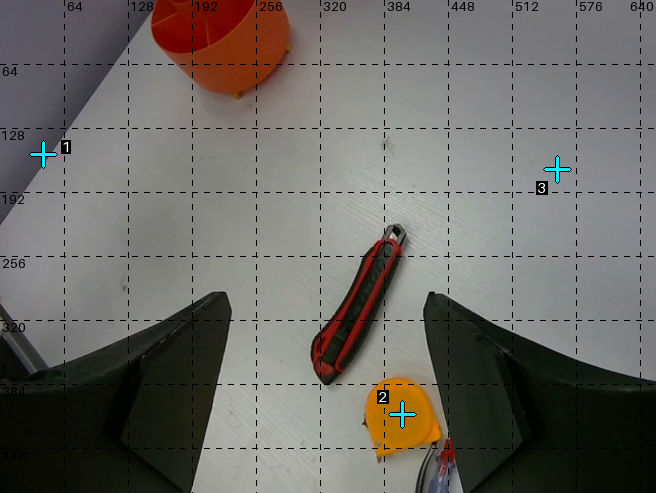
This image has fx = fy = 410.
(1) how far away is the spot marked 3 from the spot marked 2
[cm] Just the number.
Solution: 25.2
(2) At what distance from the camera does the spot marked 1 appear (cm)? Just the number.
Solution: 63.5
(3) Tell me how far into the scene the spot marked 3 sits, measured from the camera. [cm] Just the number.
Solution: 35.8
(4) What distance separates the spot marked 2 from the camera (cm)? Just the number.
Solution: 32.7
